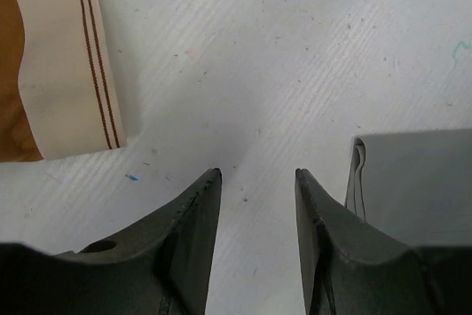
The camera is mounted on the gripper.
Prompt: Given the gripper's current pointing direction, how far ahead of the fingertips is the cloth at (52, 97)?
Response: 2.4 cm

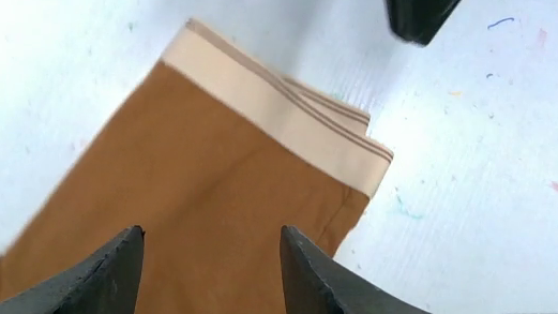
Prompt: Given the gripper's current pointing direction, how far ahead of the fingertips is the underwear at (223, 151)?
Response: 10.4 cm

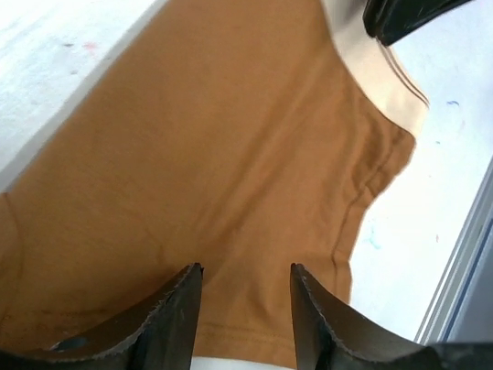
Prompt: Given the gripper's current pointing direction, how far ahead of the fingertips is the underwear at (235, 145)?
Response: 5.5 cm

